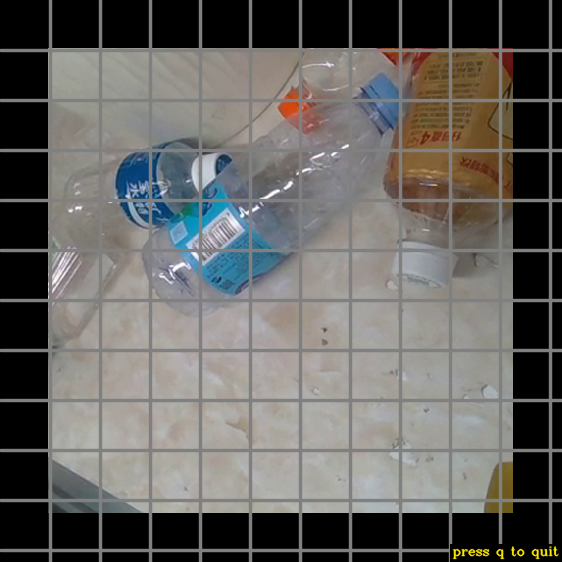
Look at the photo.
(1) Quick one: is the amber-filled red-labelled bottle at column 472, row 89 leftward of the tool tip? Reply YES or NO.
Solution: NO
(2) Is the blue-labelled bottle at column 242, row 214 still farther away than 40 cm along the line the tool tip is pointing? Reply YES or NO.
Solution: NO
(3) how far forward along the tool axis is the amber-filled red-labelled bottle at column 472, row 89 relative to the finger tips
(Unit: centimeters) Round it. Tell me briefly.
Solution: Something like 20 cm.
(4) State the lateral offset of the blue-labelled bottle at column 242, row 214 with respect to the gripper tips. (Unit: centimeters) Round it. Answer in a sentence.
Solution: It comes to 1 cm right.
